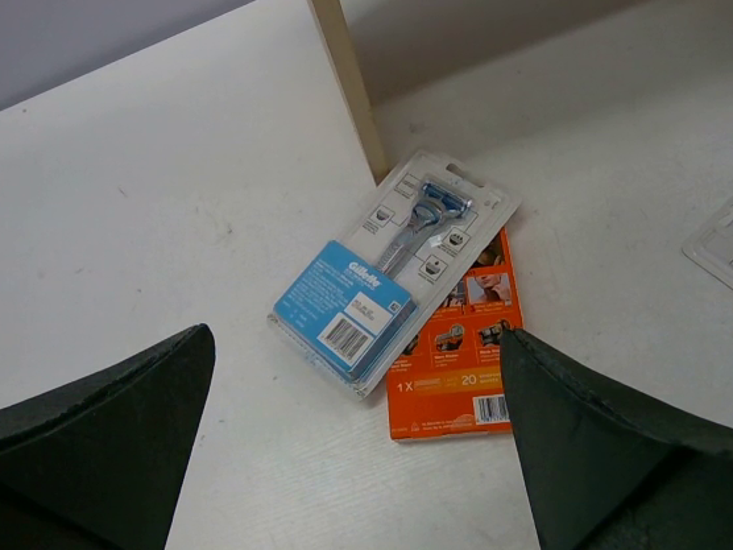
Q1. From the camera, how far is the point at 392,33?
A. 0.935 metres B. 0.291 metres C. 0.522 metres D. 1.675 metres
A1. C

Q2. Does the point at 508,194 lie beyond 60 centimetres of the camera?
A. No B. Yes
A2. A

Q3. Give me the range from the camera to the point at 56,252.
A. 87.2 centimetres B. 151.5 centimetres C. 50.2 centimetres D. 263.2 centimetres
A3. C

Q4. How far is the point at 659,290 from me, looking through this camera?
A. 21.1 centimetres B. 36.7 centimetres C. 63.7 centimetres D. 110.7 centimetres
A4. B

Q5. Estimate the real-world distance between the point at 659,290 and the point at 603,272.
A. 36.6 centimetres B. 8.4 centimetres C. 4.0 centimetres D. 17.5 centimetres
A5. C

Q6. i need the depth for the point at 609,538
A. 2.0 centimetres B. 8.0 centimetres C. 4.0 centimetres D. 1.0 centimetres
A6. B

